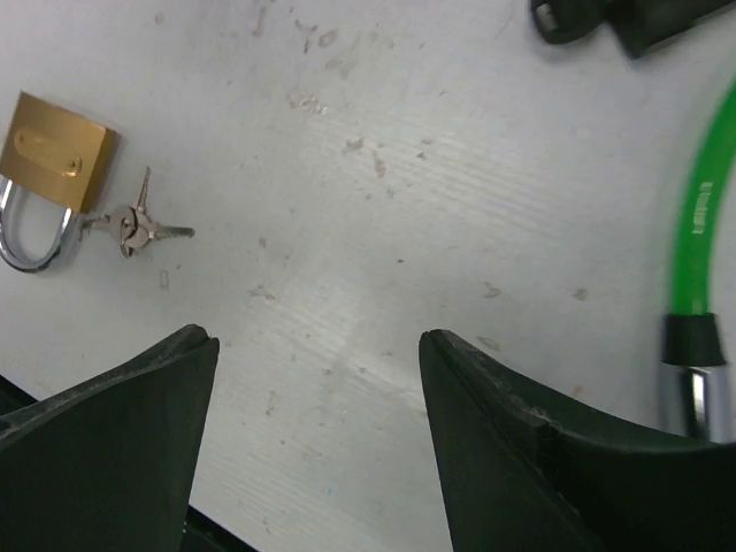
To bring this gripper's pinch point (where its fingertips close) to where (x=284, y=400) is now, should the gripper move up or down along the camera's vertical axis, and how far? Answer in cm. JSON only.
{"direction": "down", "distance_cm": 4.7}

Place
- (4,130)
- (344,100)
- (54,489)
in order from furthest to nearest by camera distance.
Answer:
(4,130) > (344,100) > (54,489)

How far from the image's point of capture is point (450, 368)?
0.384 feet

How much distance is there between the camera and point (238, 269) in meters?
0.26

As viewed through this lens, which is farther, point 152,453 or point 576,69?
point 576,69

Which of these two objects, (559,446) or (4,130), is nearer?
(559,446)

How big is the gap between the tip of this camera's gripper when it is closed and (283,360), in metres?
0.12

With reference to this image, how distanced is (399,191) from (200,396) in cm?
14.4

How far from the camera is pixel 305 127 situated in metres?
0.25

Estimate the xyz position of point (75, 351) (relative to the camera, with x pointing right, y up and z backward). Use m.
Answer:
(-0.176, -0.045, -0.285)

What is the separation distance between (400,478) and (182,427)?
0.516ft

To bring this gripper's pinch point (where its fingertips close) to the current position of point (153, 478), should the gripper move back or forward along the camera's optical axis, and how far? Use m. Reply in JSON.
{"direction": "back", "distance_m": 0.053}

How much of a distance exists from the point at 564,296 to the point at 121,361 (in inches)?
9.39

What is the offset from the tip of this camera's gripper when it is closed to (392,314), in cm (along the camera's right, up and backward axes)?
(2.7, -0.1, -9.6)

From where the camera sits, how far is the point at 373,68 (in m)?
0.24

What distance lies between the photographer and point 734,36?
0.21 m

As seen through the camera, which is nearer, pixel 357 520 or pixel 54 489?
pixel 54 489

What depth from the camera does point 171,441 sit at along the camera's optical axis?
0.11 meters

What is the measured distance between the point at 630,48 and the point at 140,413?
22.3 cm

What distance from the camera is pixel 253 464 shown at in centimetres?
26.3

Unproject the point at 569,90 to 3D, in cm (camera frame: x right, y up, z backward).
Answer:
(8.7, 8.1, -22.4)

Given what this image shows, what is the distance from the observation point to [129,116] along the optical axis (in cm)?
27.1

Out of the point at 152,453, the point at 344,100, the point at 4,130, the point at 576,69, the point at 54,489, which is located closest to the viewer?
the point at 54,489

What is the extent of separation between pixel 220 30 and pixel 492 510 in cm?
26.0

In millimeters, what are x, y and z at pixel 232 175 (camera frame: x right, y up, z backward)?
(-72, 53, -259)

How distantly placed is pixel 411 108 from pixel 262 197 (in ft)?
0.28

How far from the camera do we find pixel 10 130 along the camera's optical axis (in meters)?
0.27
